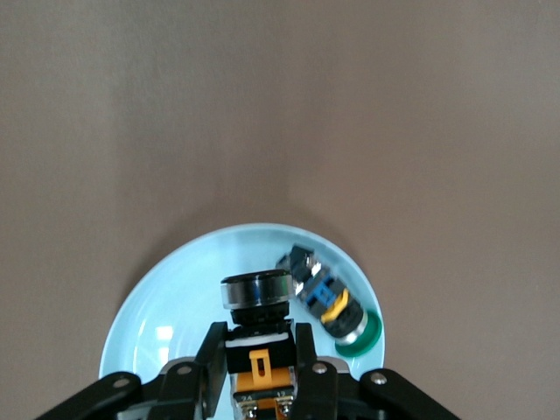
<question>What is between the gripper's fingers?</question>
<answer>A push-button switch with a black cap and an orange part is between the fingers.</answer>
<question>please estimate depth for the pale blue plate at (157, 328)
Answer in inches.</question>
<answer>The pale blue plate at (157, 328) has a depth from the camera of 8.4 in.</answer>
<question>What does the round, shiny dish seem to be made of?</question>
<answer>It seems to be made of smooth plastic.</answer>
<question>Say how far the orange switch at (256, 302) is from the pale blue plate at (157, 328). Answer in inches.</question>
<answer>The orange switch at (256, 302) and the pale blue plate at (157, 328) are 4.0 in apart.</answer>
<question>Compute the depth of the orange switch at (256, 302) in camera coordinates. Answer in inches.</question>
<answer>The orange switch at (256, 302) has a depth from the camera of 5.8 in.</answer>
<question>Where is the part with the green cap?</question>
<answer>It is lying on the pale blue plate.</answer>
